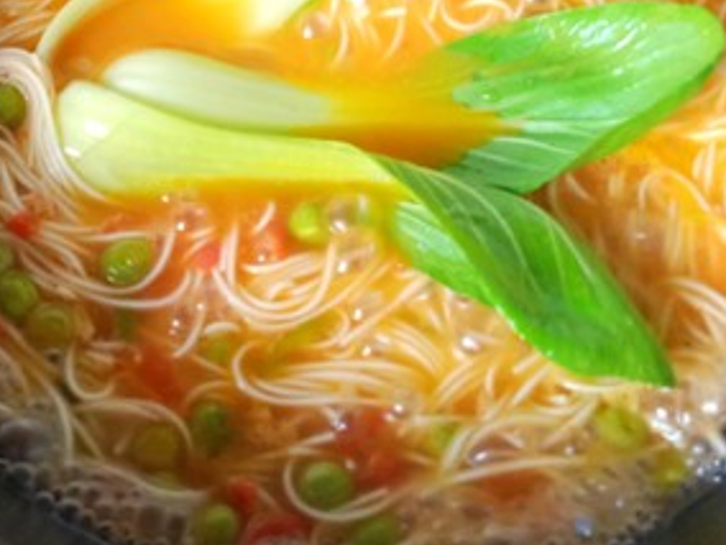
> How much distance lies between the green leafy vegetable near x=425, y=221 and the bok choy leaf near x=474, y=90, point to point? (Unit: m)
Around 0.036m.
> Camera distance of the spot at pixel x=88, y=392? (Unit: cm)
About 49.8cm from the camera.
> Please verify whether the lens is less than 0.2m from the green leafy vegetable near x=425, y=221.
No.
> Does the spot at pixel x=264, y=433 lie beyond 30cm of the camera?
Yes.
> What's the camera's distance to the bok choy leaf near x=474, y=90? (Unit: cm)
Roughly 51.2cm.
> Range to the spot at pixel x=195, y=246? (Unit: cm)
Somewhere near 51.5cm.
